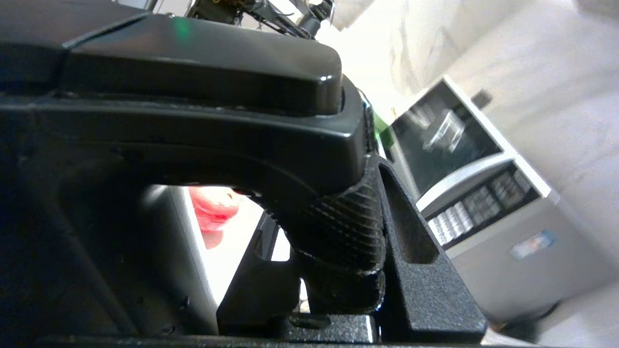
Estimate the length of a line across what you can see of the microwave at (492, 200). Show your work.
Physical size ~ 60.3 cm
Edge pixels: (420, 93), (559, 300)
Apparent size = sqrt((559 - 420)**2 + (300 - 93)**2) = 249 px
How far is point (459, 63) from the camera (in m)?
1.400
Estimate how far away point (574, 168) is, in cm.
76.1
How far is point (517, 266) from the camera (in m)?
0.600
